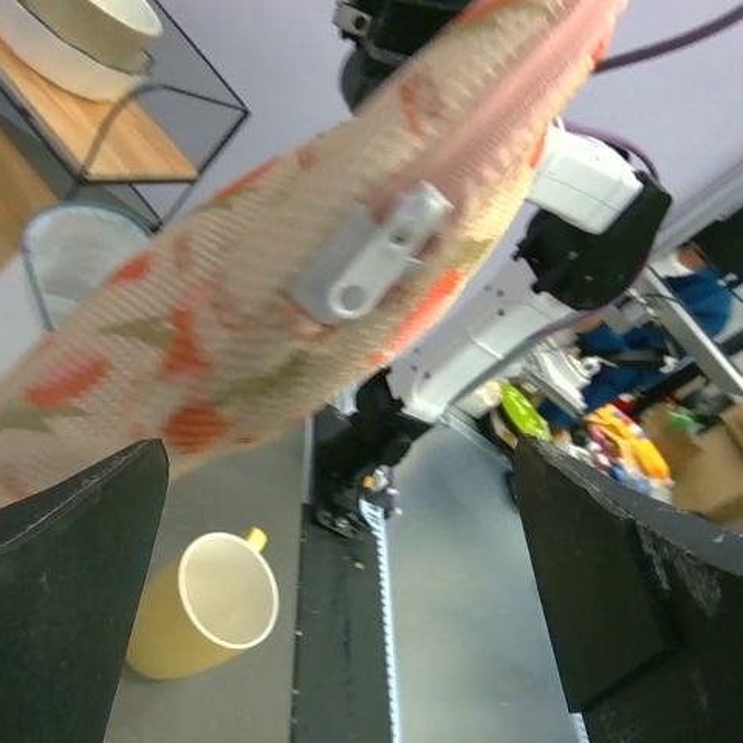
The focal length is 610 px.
The horizontal offset in the image from the tool tip to the fabric at pixel (192, 352) is 2.0 inches to the left.
Measured along the approach axis, the fingertips are short of the fabric at pixel (192, 352) by 2.4 inches.
